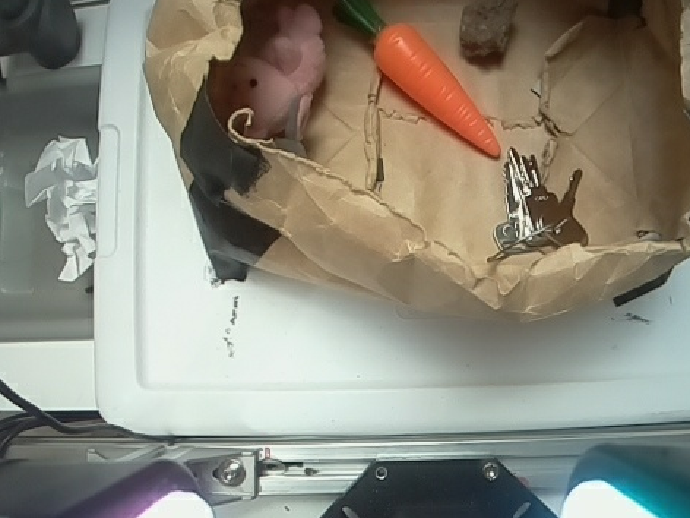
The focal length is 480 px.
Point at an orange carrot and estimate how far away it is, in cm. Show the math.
Position in the image: (407, 57)
Endpoints: (402, 89), (439, 57)
Size in the image = sqrt((439 - 402)**2 + (89 - 57)**2) = 49 px
Actual size ~ 2.7 cm
Depth = focal length * actual size / size in the image = 480 * 2.7 / 49 = 26.4 cm
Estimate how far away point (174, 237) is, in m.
0.291
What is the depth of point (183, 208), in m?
0.292
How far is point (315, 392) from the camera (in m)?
0.283
